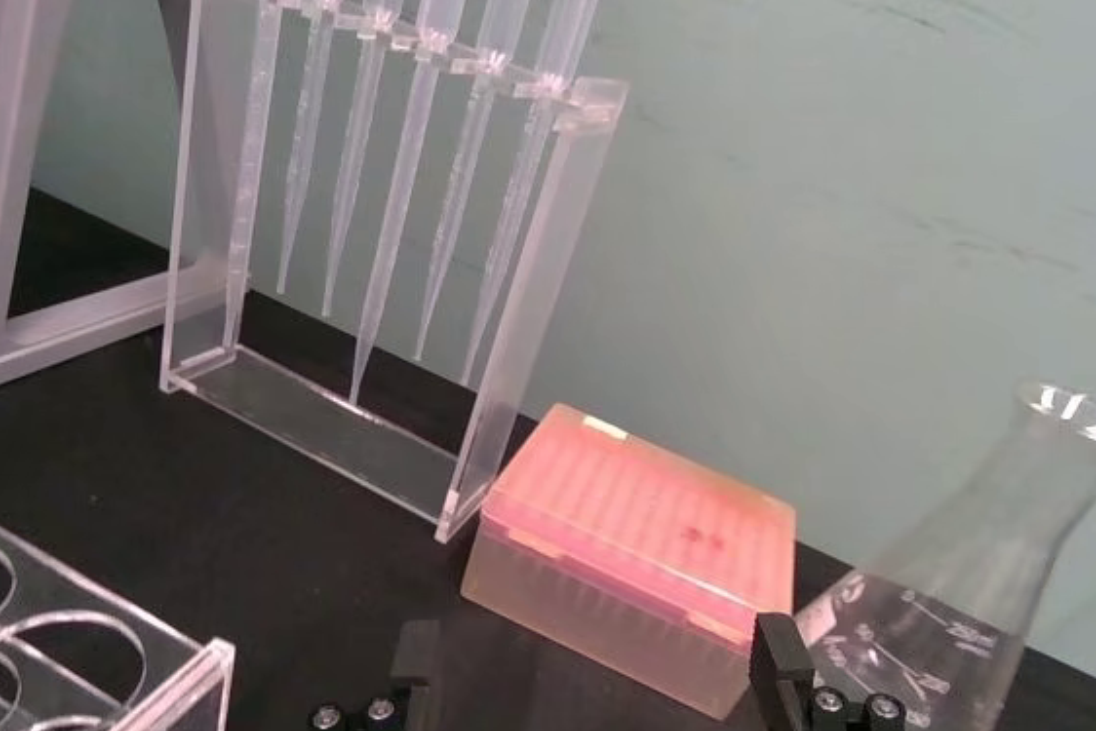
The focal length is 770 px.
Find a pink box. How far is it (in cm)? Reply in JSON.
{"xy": [628, 552], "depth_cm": 27.2}
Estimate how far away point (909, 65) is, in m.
0.55
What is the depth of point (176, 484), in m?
0.30
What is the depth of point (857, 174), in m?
0.59
